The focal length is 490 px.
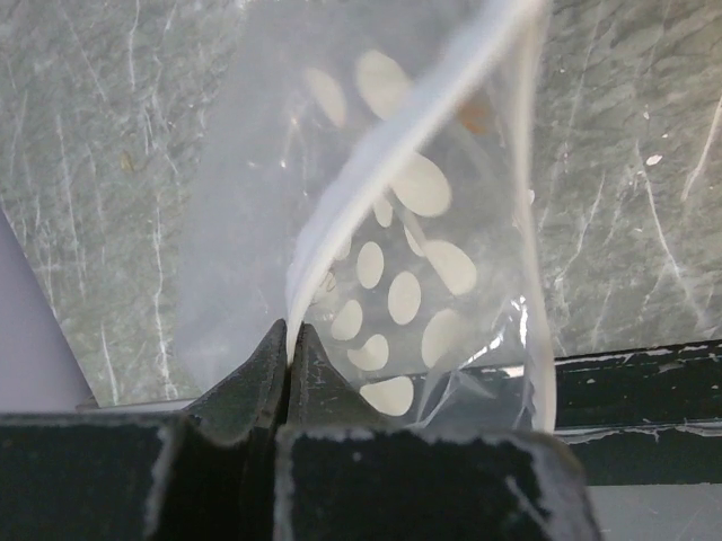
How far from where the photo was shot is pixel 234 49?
0.371 meters

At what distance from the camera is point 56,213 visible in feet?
1.557

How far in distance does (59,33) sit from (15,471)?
498 mm

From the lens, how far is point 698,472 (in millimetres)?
388

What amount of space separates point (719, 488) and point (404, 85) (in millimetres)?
384

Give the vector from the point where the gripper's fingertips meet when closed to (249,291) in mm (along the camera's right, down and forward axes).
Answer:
(-84, 1, 296)

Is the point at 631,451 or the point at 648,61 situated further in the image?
the point at 631,451

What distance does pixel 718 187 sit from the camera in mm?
325

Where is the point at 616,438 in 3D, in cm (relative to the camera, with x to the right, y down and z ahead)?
(19.9, 13.2, 39.6)

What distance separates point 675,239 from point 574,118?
0.105 meters

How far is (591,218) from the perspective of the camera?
35.0cm

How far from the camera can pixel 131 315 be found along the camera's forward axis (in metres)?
0.495

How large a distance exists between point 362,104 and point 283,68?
0.068m

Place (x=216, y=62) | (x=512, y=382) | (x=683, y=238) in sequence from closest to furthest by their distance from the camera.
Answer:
(x=683, y=238) → (x=216, y=62) → (x=512, y=382)

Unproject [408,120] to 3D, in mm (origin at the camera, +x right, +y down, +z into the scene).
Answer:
(34, -109, 356)

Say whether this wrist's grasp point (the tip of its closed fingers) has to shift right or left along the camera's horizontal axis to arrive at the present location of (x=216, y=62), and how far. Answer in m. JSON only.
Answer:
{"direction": "left", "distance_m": 0.096}

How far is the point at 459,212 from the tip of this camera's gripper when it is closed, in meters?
0.249

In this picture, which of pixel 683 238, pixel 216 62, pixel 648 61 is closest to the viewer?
pixel 648 61

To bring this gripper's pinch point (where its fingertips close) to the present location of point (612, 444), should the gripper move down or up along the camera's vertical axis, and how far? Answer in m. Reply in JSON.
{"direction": "down", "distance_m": 0.119}

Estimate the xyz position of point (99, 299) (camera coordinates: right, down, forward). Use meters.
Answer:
(-0.280, 0.031, 0.498)

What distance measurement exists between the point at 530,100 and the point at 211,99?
9.57 inches

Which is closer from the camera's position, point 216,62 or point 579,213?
point 579,213

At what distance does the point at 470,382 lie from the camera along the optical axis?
0.417m

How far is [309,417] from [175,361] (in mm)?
468

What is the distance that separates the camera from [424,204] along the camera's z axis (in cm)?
37.4

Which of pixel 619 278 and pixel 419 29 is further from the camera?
pixel 619 278

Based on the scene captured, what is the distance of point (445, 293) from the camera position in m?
0.393
